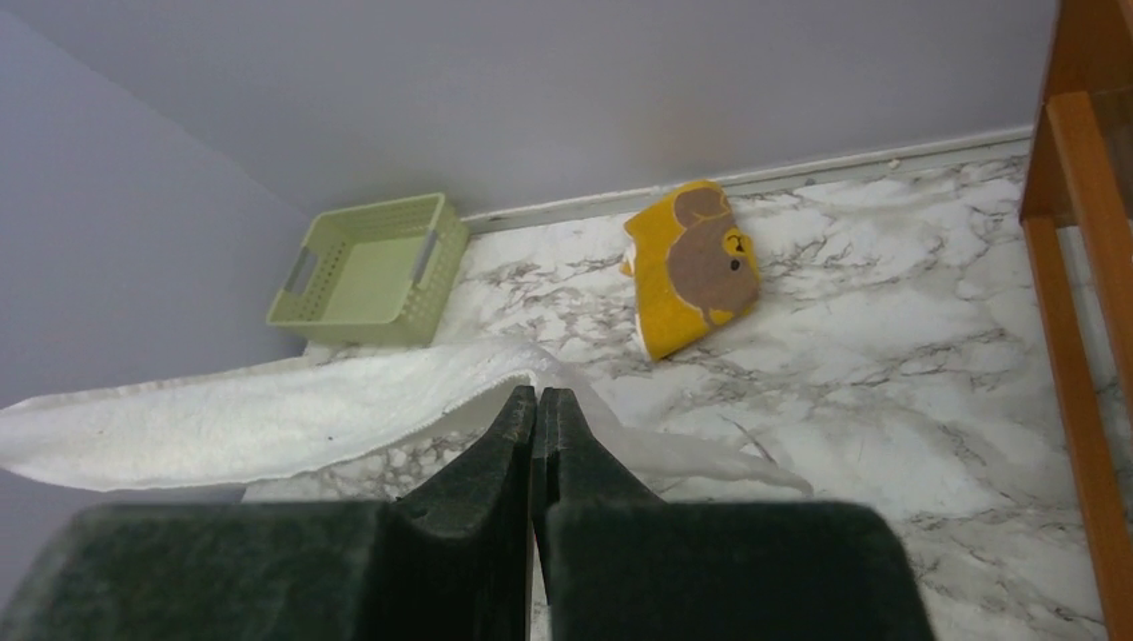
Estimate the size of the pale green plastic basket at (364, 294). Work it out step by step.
Actual span ≈ 22.7 cm
Edges: (345, 342), (396, 200)
Apparent span = √((396 - 345)² + (342 - 200)²) = 151 px
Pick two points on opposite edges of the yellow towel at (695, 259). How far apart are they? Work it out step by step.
Actual span ≈ 12.5 cm
Edges: (636, 291), (743, 234)
Apparent span = √((743 - 636)² + (291 - 234)²) = 121 px
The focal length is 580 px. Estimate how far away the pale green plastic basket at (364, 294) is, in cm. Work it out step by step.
Depth = focal length · actual span / apparent span = 580 · 22.7 / 151 = 87.2 cm
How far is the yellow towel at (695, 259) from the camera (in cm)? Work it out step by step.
Depth = focal length · actual span / apparent span = 580 · 12.5 / 121 = 59.9 cm
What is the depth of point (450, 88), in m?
0.67
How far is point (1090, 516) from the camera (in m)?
0.38
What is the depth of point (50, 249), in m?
0.71
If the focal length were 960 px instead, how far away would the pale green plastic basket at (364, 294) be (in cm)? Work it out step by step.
Depth = focal length · actual span / apparent span = 960 · 22.7 / 151 = 144.3 cm
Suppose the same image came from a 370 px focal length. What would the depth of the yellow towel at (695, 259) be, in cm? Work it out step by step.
Depth = focal length · actual span / apparent span = 370 · 12.5 / 121 = 38.2 cm
